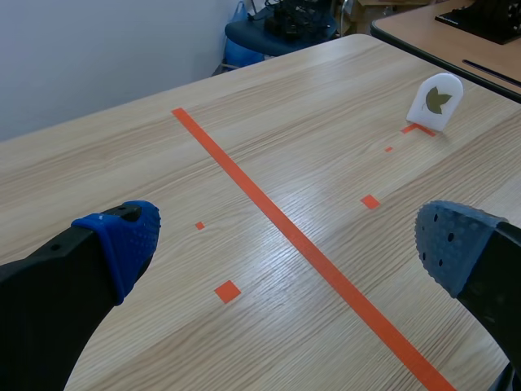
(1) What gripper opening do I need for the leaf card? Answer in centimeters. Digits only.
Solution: 6.2
